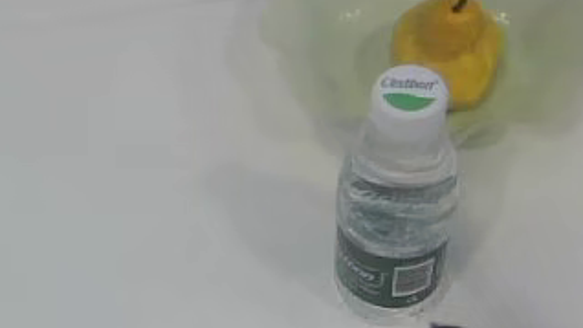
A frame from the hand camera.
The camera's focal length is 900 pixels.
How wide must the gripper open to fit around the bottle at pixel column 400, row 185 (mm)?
56mm

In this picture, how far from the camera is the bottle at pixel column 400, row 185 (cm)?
41.2cm

